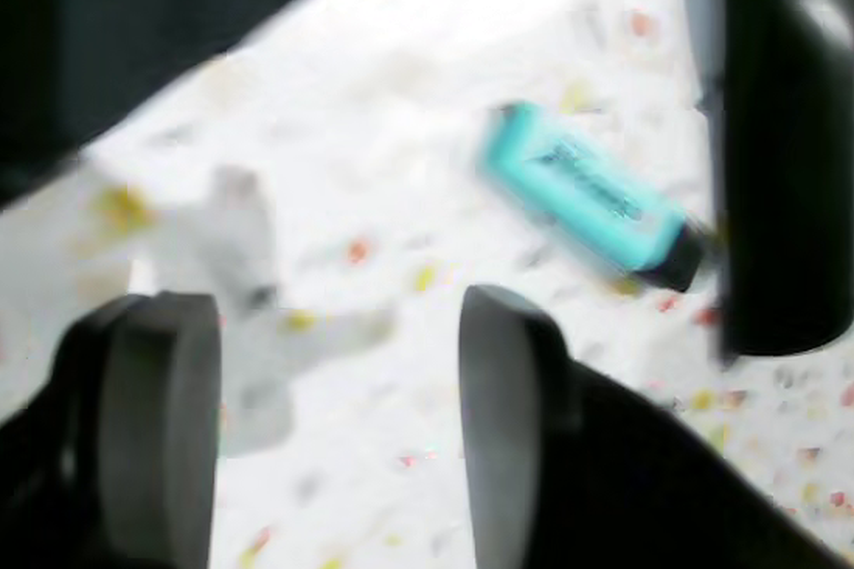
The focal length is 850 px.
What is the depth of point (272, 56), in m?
0.198
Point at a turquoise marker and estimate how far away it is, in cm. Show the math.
Location: (564, 179)
Edges: (570, 233), (618, 164)
Size in pixels = √((618 − 570)² + (233 − 164)²) = 84 px
Actual size ≈ 2.5 cm
Depth = focal length × actual size ÷ size in pixels = 850 × 2.5 ÷ 84 = 25.3 cm
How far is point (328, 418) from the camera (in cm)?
24.5
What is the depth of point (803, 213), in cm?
30.4
